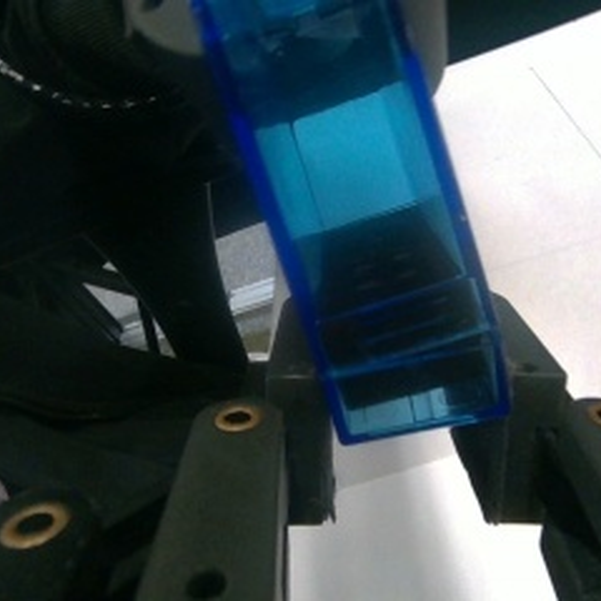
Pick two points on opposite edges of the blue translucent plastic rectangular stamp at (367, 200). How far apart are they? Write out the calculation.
Physical size ~ 2.5 cm
Edge pixels: (272, 233), (452, 172)
Apparent size = sqrt((452 - 272)**2 + (233 - 172)**2) = 190 px
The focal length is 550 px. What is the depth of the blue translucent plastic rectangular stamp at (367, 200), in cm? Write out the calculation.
Depth = focal length * physical size / apparent size = 550 * 2.5 / 190 = 7.2 cm
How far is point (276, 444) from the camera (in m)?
0.068
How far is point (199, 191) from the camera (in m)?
0.392
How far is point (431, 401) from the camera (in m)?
0.077
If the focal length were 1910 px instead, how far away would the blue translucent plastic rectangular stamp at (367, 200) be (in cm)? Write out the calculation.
Depth = focal length * physical size / apparent size = 1910 * 2.5 / 190 = 25.1 cm
